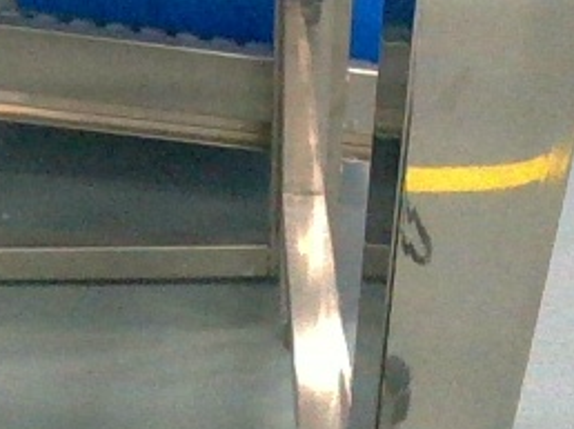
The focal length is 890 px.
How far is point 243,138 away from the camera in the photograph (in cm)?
90.6

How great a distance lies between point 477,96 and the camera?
185 mm

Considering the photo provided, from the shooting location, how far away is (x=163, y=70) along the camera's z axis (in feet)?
2.79

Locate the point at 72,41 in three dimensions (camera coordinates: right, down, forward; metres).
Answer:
(-0.205, -0.166, 0.825)

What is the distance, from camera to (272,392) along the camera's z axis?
866 mm

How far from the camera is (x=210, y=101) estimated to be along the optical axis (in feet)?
2.88

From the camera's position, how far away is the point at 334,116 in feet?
2.33

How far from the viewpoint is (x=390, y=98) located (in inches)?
7.23

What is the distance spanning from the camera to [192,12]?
872mm

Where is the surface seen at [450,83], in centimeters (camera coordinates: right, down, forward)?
(3.3, -2.7, 18.2)

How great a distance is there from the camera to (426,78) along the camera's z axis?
0.593 ft
